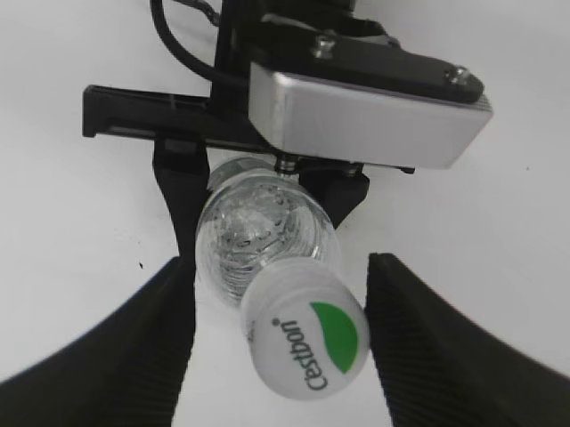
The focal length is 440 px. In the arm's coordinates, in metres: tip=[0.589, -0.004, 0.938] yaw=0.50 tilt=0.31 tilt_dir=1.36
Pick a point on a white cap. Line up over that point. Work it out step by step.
White cap: pixel (307, 342)
Going straight down, the gripper lands at: (283, 288)
Offset right in the picture: about 0.002 m
Offset up in the picture: about -0.007 m
Picture right, in the arm's axes = (cos(yaw), sin(yaw)) = (cos(0.50), sin(0.50)) = (0.878, 0.479)
Picture up, in the arm's axes = (-sin(yaw), cos(yaw)) = (-0.479, 0.878)
Move = offset right * picture right + offset up * picture up = 0.002 * (0.878, 0.479) + (-0.007) * (-0.479, 0.878) = (0.005, -0.005) m
Goal = tip + move = (0.589, -0.004) + (0.005, -0.005) = (0.594, -0.009) m
Length of the move = sqrt(0.005^2 + (-0.005)^2) = 0.007 m
Lined up before the move (within 0.02 m)? 0.007 < 0.02, so yes
